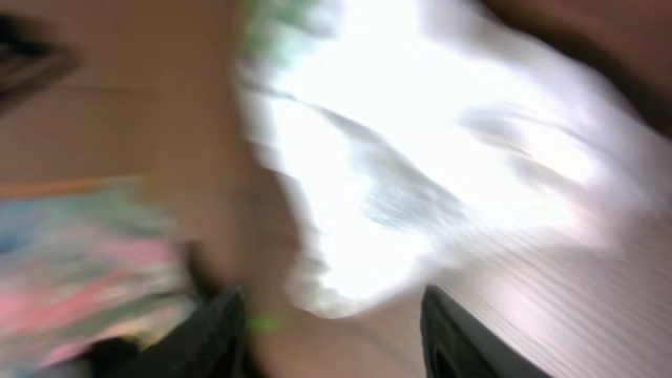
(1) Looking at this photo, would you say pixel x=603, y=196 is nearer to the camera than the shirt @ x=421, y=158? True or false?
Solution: true
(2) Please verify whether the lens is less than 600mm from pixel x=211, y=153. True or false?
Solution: true
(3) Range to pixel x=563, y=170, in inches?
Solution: 5in
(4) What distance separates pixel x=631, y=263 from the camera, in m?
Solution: 0.13m
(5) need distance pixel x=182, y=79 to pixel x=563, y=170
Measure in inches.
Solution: 17in
